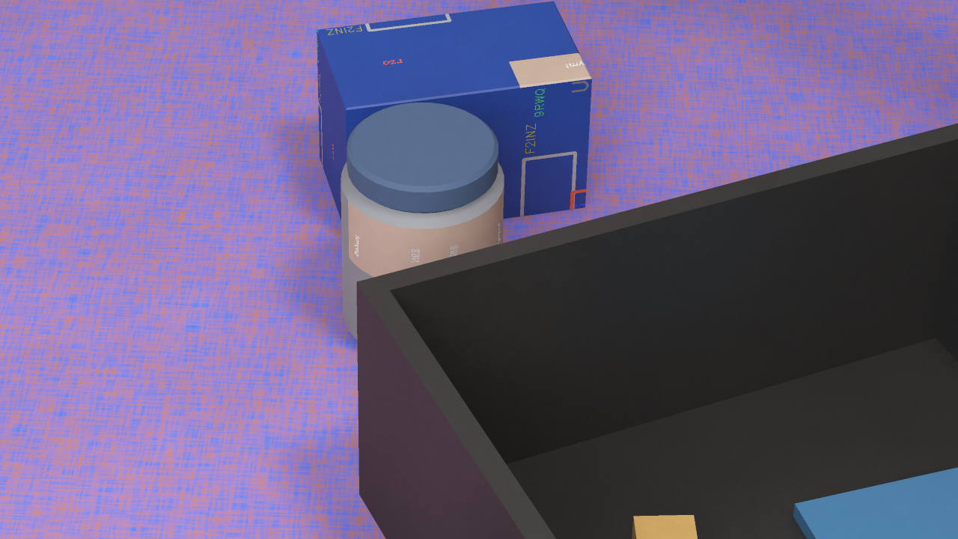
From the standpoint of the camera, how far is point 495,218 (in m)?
1.227

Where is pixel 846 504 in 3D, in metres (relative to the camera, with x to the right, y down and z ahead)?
(0.160, 0.102, 1.175)

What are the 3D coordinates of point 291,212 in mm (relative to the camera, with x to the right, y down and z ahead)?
(-94, -29, 1350)

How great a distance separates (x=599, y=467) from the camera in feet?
3.944

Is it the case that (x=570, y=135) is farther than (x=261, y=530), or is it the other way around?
(x=570, y=135)

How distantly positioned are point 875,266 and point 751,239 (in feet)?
0.251

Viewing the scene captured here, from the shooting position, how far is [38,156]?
138.3cm

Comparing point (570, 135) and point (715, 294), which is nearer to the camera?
point (715, 294)

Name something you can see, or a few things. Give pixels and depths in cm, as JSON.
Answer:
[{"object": "box", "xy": [477, 77], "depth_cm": 130.5}]

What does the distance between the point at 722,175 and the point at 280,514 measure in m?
0.330

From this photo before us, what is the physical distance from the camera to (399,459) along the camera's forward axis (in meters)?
1.121

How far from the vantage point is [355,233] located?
1.225m

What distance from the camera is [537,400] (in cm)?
118.7

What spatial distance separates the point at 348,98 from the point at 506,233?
0.111 meters

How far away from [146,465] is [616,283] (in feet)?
0.740

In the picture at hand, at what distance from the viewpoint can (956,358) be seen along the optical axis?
1264 millimetres

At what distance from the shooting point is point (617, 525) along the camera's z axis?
117.3 cm

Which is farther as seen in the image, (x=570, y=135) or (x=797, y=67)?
(x=797, y=67)
